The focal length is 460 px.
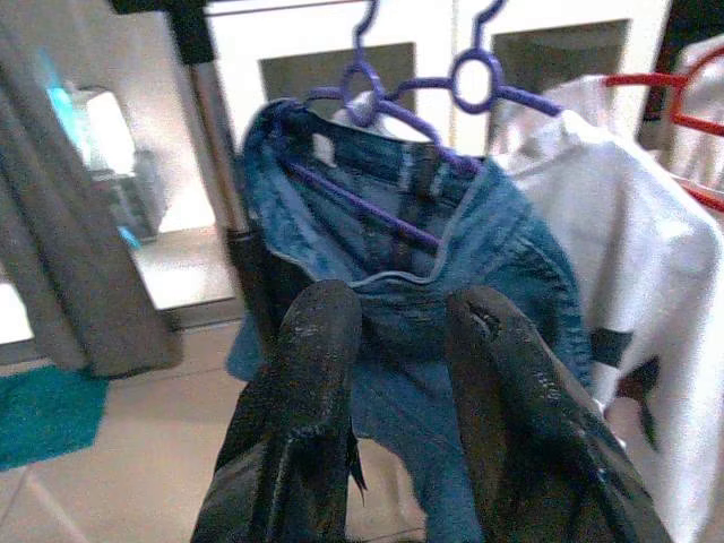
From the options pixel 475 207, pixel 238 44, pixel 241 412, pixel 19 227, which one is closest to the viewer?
pixel 241 412

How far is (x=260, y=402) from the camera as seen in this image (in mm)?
65

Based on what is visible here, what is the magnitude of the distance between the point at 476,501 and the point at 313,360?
0.04 meters

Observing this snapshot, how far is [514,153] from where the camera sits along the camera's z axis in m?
0.30

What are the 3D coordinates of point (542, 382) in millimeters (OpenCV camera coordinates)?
(25, 15, 63)

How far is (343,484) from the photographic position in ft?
0.24

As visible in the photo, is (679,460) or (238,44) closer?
(679,460)

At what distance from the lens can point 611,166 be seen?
266 mm

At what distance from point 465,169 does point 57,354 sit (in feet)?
3.62

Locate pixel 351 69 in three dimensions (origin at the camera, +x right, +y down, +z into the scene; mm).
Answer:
(-8, -126, 285)

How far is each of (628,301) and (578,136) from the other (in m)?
0.11

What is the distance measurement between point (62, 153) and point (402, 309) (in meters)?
0.88

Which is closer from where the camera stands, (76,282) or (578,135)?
(578,135)

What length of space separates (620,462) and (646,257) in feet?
0.84

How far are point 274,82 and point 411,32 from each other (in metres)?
0.22

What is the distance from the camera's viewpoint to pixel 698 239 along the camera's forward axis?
253 mm

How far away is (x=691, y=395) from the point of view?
0.942 ft

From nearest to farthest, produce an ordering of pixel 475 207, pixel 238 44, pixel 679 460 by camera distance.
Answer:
pixel 475 207
pixel 679 460
pixel 238 44

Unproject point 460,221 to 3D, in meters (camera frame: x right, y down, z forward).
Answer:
(0.050, -0.027, 0.239)

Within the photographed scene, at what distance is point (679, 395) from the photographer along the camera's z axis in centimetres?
29.4

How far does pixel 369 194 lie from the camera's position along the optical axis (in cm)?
34.1

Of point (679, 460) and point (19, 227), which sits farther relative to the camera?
point (19, 227)

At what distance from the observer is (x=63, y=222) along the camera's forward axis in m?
0.91
